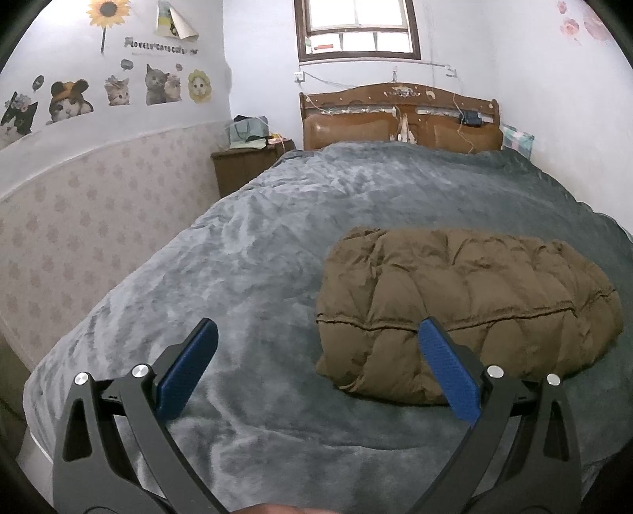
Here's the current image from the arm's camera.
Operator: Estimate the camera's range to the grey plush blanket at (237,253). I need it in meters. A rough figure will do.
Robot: 0.48 meters.
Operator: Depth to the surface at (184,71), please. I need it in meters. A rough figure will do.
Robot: 1.31 meters.
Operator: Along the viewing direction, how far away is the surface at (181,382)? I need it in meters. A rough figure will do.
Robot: 0.07 meters.
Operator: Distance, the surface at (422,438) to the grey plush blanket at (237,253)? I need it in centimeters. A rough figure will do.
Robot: 45 centimeters.
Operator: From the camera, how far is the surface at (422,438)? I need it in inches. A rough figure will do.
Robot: 6 inches.
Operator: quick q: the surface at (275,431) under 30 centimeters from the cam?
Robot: Yes.
